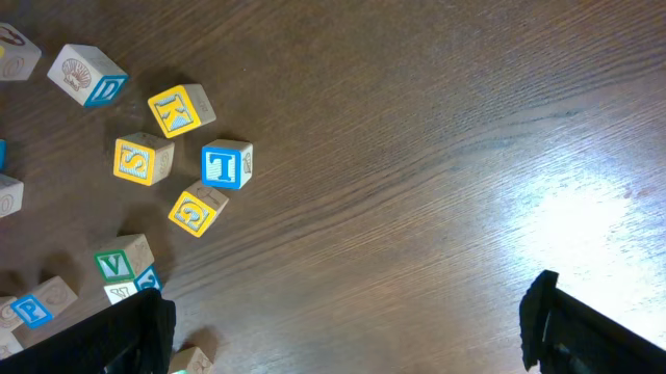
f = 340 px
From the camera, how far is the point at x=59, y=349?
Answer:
59 millimetres
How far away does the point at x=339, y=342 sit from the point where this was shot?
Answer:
339 millimetres
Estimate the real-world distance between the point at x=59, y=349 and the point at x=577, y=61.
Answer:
315 millimetres
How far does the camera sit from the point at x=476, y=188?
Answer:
278 millimetres
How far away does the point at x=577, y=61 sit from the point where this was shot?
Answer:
242 millimetres
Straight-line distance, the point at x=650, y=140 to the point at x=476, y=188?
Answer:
133 millimetres
